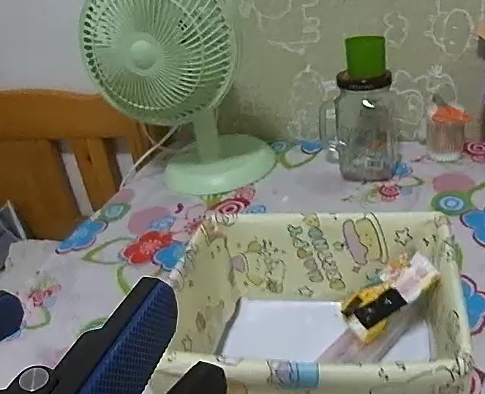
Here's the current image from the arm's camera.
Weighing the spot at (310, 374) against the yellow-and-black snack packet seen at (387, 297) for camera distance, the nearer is the spot at (310, 374).
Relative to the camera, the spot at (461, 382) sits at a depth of 20 centimeters.
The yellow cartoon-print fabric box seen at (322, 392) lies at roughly 23 centimeters from the camera.
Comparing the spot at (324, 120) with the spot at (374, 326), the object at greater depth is the spot at (324, 120).
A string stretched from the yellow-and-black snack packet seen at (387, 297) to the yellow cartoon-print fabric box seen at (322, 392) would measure 9 centimeters.
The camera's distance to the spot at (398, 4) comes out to 57 centimeters.
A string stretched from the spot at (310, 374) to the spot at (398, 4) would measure 54 centimeters.
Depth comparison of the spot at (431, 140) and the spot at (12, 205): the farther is the spot at (12, 205).
